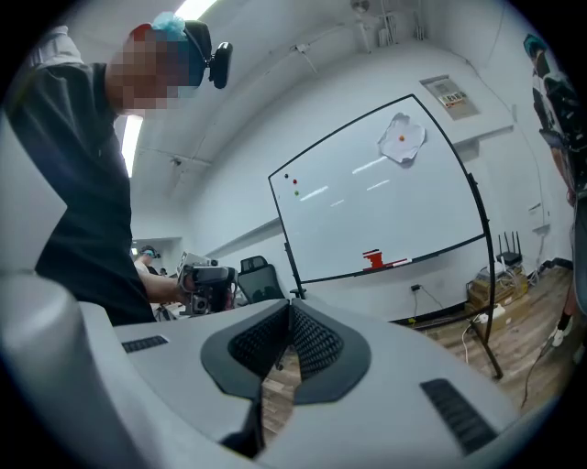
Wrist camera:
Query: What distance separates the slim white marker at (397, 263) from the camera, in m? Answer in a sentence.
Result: From the viewpoint of this photo, the slim white marker at (397, 263) is 0.640 m away.
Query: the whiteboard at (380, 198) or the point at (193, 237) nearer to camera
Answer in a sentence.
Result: Of the point at (193, 237) and the whiteboard at (380, 198), the one nearer the lens is the whiteboard at (380, 198).
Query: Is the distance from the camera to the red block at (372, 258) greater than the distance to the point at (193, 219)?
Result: No.
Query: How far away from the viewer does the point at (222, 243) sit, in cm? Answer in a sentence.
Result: The z-distance from the camera to the point at (222, 243) is 207.3 cm.
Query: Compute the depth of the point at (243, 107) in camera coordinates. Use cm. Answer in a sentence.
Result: The point at (243, 107) has a depth from the camera of 145.4 cm.
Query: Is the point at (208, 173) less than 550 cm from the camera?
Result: Yes.
